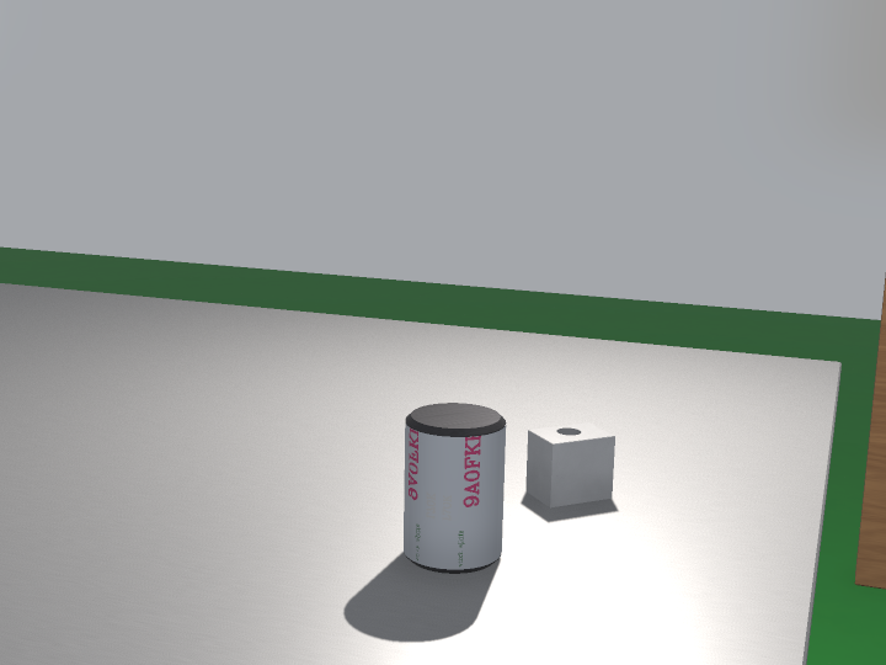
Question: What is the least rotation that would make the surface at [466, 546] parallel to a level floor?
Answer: ~90 deg

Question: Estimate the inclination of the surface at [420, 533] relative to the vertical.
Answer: ~0 deg

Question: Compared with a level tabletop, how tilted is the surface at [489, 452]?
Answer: ~90 deg

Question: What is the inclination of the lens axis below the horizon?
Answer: ~13 deg

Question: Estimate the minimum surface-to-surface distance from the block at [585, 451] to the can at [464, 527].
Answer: ~9.7 centimetres

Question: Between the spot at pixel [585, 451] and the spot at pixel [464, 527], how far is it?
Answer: ~18.6 centimetres

